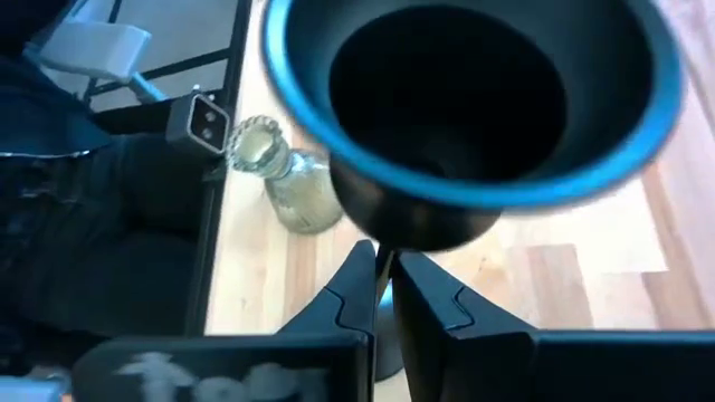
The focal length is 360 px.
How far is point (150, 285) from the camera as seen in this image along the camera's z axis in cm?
54.6

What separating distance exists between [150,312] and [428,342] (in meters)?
0.58

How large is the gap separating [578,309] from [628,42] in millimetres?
203

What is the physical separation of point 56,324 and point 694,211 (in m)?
0.80

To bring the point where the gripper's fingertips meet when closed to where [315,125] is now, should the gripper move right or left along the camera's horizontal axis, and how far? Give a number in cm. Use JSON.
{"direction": "left", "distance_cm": 1.6}

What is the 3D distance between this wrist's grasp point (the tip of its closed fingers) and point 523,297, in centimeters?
16.3

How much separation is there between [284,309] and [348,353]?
259 mm

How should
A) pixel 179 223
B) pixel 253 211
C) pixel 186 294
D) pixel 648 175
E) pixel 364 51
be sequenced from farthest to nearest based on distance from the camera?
pixel 179 223 > pixel 186 294 > pixel 253 211 > pixel 648 175 > pixel 364 51

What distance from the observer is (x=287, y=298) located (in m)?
0.28

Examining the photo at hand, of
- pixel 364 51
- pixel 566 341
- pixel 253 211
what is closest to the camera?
pixel 566 341

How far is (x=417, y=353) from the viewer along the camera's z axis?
77 mm

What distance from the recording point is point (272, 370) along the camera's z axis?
34 mm

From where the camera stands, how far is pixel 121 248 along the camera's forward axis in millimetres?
575

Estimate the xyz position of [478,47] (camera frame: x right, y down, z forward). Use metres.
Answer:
(0.030, -0.037, 0.087)

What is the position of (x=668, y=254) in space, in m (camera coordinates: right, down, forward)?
(0.187, 0.033, 0.214)

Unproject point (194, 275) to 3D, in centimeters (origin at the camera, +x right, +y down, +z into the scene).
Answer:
(-14.0, 6.6, 31.3)

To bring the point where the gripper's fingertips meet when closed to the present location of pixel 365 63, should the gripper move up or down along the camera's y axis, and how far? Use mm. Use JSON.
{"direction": "up", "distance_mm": 52}

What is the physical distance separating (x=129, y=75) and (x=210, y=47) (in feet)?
4.48

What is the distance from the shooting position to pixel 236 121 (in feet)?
1.19

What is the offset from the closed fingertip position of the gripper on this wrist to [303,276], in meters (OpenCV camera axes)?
(-0.051, 0.041, 0.172)

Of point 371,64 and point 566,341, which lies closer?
point 566,341

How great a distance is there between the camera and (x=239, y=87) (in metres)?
0.38

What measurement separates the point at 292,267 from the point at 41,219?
0.52 m

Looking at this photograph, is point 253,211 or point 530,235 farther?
point 253,211

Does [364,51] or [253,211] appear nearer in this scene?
[364,51]

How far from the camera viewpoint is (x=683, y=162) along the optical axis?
225mm

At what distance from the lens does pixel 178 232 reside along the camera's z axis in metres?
0.60
